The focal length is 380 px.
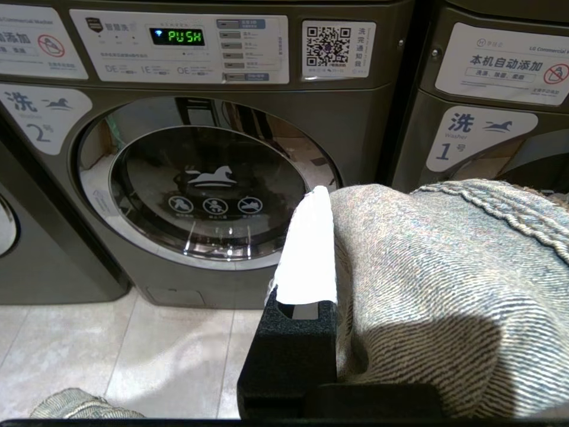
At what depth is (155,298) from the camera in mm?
1253

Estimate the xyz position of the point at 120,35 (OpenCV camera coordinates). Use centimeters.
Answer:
(-21.9, -24.0, 53.5)

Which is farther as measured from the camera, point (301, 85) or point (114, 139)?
point (114, 139)

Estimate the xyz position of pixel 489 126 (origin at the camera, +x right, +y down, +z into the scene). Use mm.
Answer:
(336, -142, 601)

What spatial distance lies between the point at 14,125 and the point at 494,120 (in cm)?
80.2

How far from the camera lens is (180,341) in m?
1.244

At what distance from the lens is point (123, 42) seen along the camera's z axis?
1.782 ft

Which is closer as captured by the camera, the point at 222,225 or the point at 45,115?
the point at 45,115

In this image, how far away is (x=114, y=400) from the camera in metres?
1.107

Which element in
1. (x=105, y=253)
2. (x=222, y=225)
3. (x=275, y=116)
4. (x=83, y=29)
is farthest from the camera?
(x=105, y=253)

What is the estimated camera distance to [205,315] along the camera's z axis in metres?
1.292

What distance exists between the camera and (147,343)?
1.243 m

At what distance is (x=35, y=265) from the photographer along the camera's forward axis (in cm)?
110.6

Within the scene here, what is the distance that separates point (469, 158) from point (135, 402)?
110.0 centimetres

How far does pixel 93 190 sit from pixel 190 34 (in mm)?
444

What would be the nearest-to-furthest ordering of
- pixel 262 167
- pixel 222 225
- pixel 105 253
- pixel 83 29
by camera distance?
pixel 83 29, pixel 262 167, pixel 222 225, pixel 105 253

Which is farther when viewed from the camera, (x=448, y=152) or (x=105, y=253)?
(x=105, y=253)

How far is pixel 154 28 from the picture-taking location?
525 millimetres

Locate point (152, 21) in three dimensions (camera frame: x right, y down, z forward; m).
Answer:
(-0.171, -0.251, 0.516)

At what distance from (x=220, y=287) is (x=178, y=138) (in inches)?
22.32

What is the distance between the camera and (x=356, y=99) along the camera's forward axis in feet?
2.015

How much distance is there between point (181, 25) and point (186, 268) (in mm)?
686

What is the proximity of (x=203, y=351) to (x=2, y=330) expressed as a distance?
64.5 cm
